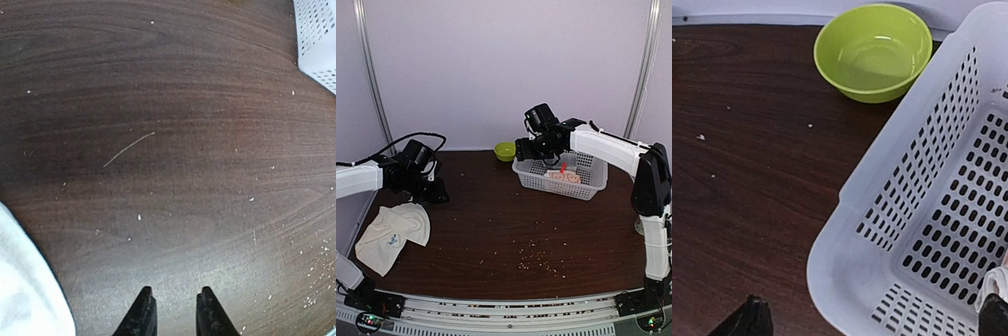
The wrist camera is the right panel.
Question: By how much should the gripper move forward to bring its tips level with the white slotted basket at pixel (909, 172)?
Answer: ~12.2 cm

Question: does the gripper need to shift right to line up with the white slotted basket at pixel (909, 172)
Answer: yes

